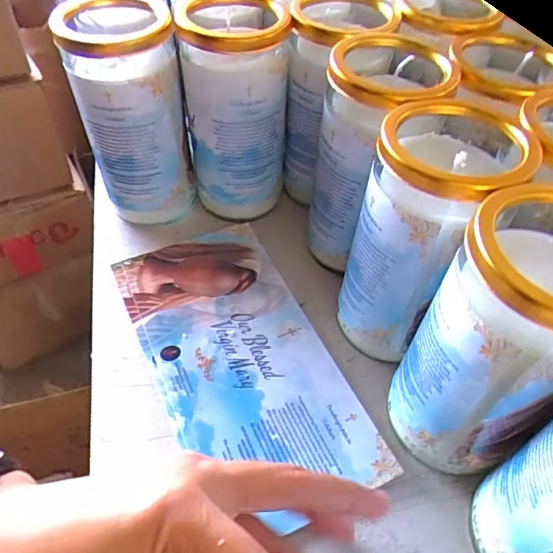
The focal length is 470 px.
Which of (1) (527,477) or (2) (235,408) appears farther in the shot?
(2) (235,408)

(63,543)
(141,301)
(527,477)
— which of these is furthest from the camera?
(141,301)

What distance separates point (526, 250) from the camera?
0.197 m

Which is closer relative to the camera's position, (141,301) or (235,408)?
(235,408)

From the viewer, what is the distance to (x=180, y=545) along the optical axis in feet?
0.525

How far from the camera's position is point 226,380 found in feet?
0.927

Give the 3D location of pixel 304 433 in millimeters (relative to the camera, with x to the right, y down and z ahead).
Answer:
(16, 88, 264)

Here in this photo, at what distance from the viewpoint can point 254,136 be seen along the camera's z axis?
0.311 meters

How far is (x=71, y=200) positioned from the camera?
0.931m

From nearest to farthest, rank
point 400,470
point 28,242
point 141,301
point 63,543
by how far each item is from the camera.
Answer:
point 63,543 → point 400,470 → point 141,301 → point 28,242

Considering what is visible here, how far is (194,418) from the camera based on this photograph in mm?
265

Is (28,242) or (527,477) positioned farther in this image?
(28,242)

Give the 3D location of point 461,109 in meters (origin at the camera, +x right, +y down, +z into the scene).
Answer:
(0.092, -0.083, 0.233)

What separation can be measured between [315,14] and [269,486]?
0.996ft

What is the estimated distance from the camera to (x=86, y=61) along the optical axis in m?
0.264

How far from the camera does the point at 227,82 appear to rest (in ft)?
0.914

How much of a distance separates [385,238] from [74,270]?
0.867 meters

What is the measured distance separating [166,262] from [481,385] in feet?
0.751

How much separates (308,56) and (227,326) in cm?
17.9

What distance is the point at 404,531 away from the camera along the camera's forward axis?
0.768ft

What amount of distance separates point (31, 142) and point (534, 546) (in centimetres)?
90.7

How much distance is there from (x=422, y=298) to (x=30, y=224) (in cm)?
87.3

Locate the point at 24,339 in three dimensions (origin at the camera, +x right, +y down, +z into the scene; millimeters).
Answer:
(-535, 133, 998)
